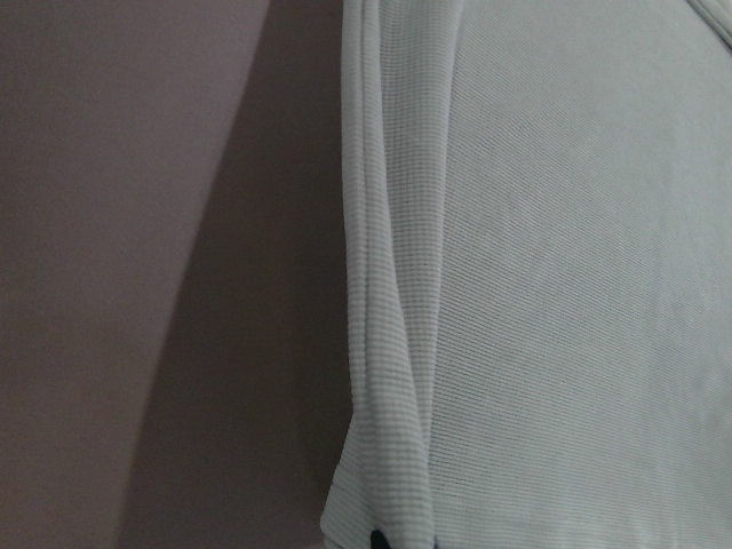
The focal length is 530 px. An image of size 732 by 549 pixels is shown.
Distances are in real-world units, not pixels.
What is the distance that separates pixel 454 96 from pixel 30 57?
6.91 inches

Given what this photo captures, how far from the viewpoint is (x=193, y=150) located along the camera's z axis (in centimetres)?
18.9

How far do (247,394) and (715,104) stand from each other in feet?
1.34

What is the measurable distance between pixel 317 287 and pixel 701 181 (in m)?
0.32

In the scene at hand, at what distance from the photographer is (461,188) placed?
0.840 feet

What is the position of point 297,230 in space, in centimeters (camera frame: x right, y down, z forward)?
(-2.7, -1.9, 20.9)

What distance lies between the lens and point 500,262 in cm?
26.6

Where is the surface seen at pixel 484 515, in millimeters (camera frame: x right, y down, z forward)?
(55, 111, 248)

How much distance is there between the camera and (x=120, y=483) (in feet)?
0.56

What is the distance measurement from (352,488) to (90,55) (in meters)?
0.16

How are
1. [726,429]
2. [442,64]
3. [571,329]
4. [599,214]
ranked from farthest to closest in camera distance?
[726,429]
[599,214]
[571,329]
[442,64]

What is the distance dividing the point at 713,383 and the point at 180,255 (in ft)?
1.20

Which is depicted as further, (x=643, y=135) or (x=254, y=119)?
(x=643, y=135)

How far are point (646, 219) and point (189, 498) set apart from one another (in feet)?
1.01

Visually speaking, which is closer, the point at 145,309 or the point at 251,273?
the point at 145,309

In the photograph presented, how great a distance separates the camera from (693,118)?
1.249 ft

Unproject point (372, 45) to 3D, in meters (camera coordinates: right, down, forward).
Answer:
(0.002, -0.090, 0.206)

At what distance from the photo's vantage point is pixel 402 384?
15.5cm

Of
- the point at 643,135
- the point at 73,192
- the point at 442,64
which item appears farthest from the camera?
the point at 643,135

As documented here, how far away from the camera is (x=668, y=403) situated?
0.34 m

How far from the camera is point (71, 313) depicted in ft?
0.54

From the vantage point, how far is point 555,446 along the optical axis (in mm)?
278

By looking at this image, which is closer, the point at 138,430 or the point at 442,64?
the point at 138,430
